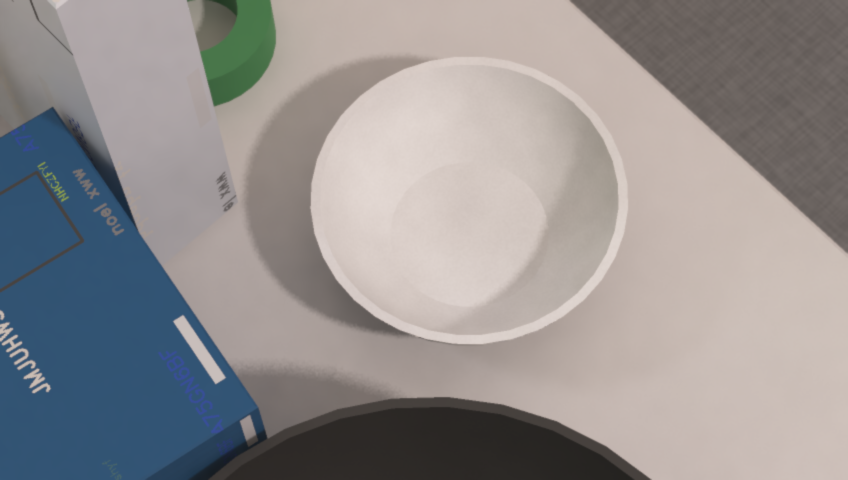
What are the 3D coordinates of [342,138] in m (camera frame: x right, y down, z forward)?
(-0.027, -0.033, 0.667)

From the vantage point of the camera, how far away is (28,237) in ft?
1.95

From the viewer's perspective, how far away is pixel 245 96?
2.326ft

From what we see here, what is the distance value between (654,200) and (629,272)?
1.10 inches

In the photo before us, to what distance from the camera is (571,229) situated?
26.58 inches

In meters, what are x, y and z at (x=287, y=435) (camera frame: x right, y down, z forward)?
(-0.039, 0.056, 0.582)

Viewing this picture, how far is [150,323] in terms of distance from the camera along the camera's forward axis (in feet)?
1.91

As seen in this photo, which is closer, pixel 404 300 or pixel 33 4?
pixel 33 4

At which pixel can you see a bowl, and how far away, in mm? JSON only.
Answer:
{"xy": [469, 200], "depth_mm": 686}

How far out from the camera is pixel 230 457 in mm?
591

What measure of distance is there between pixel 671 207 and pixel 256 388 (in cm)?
15.2

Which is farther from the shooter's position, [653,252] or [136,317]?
[653,252]

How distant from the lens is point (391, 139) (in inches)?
26.91

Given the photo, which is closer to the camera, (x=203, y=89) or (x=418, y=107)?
(x=203, y=89)

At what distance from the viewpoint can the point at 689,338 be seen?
0.67m

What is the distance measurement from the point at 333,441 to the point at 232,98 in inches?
6.35

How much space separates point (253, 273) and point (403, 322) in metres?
0.07

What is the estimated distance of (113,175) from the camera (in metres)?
0.62
